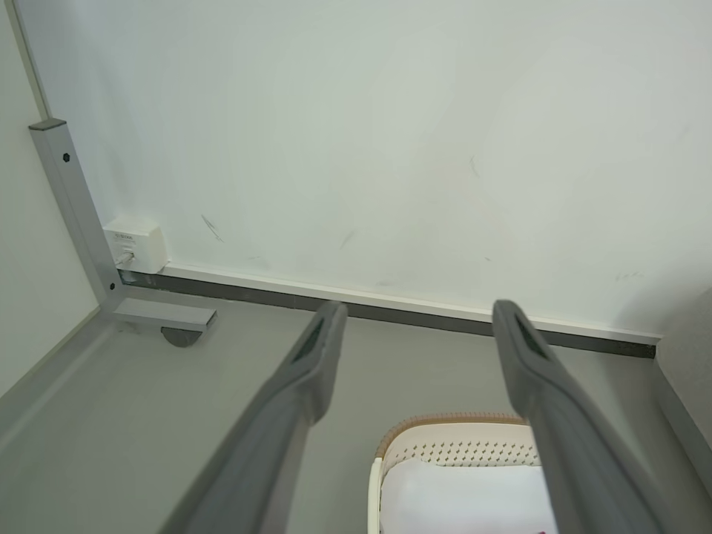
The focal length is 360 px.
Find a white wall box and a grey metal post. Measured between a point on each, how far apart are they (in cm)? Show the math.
White wall box: at (133, 245), depth ≈ 67.6 cm
Grey metal post: at (72, 201), depth ≈ 50.2 cm
Difference across the image ≈ 6.1 cm
Depth difference = 67.6 - 50.2 = 17.4 cm
Distance = √(difference across the image² + depth difference²) = √(6.1² + 17.4²) = 18.4 cm
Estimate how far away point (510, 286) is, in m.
0.76
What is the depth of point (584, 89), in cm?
54.5
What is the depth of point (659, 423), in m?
0.70
